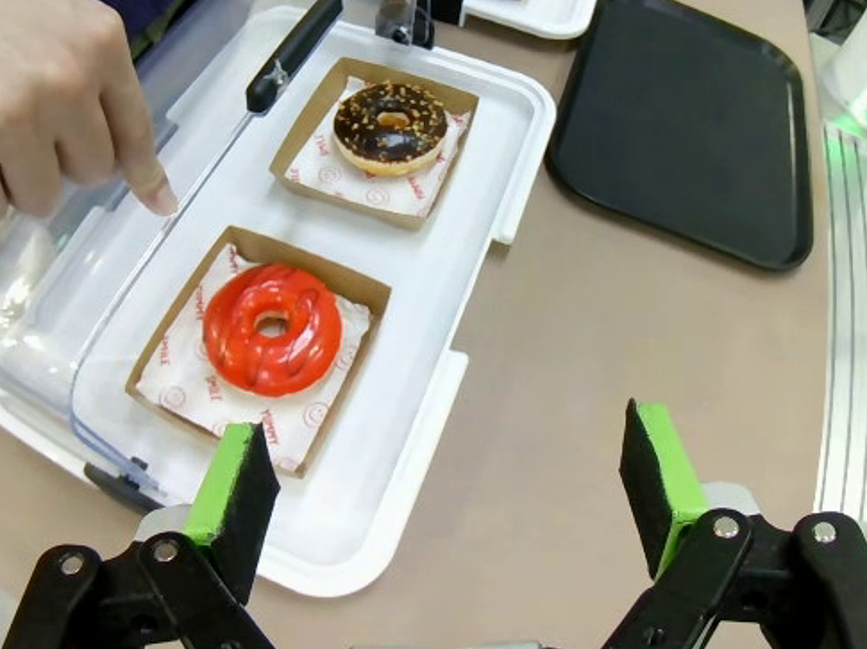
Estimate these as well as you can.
### Would cropping away the right half of the photo leave the black tray at (680, 124) in it?
(A) yes
(B) no
(B) no

### Would a person facing the camera need to reach to their right to get the red-glazed donut?
(A) no
(B) yes
(B) yes

